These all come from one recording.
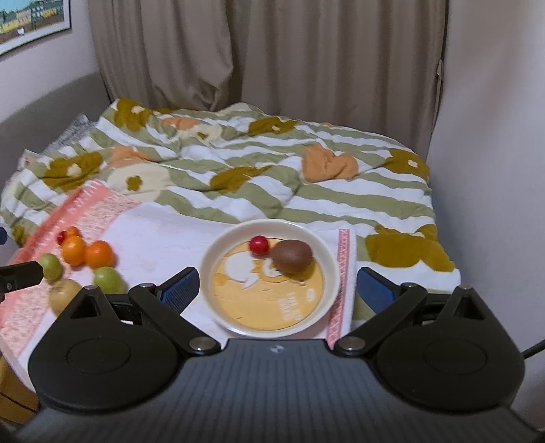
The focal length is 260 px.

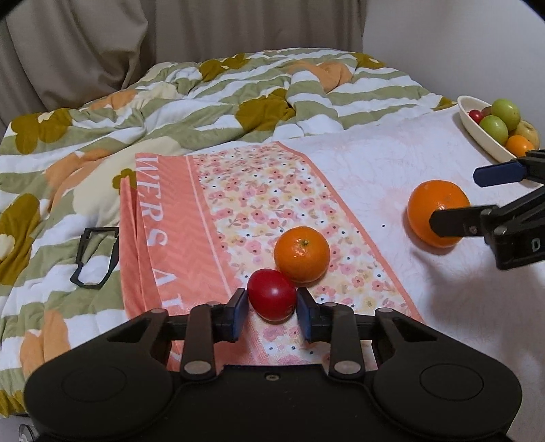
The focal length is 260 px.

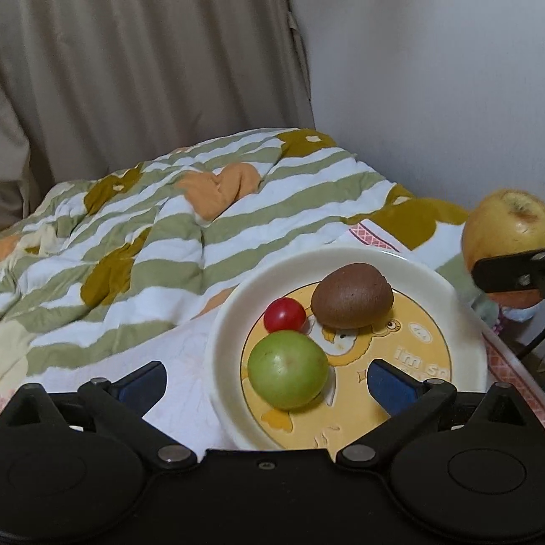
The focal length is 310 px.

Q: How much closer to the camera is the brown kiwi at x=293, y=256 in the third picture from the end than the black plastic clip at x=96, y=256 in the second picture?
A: 2.7 inches
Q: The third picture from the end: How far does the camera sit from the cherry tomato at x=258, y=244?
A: approximately 15.2 inches
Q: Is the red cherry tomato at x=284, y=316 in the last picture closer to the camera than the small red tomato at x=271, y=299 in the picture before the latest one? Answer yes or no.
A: no
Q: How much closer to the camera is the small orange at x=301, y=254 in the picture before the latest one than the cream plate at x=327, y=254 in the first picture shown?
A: 8.3 inches
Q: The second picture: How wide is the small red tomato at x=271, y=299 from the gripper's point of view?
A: approximately 1.3 inches
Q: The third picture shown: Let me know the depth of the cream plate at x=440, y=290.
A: approximately 9.0 inches
